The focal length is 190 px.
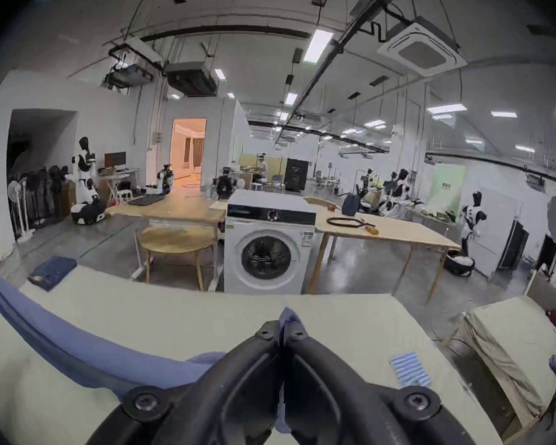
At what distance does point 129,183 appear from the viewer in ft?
13.631

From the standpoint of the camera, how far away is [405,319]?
697 mm

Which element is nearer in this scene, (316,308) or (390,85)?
(316,308)

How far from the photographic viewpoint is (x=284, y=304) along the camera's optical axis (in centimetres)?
77.1

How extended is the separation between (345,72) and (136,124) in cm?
729.0

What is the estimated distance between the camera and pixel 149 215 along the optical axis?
115.9cm

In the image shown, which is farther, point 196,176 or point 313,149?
point 313,149

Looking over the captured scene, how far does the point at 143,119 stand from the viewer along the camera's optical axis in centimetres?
436.1

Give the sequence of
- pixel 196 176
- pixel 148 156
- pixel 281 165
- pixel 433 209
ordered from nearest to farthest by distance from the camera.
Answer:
pixel 433 209 < pixel 148 156 < pixel 196 176 < pixel 281 165

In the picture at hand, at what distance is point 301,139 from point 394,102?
403.7cm

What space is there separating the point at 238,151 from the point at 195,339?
7283 millimetres

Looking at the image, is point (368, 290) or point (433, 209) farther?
point (433, 209)

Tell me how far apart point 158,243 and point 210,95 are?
225.82 inches

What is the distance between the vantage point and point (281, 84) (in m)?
7.020

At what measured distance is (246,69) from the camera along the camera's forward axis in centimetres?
625.9

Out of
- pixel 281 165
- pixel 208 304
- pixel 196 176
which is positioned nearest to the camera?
pixel 208 304

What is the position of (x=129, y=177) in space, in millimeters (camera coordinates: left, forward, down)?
(4139, 4331, -1330)

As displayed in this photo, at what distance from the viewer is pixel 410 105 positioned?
15.796ft

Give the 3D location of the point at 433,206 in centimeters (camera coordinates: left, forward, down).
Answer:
(-394.4, 389.6, -48.9)

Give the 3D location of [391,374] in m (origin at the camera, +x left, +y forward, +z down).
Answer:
(-0.377, 0.430, 0.492)

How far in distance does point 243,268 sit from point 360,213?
1.386 meters

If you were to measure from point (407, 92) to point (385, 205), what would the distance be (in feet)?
14.761

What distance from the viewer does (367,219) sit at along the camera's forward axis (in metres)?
1.809
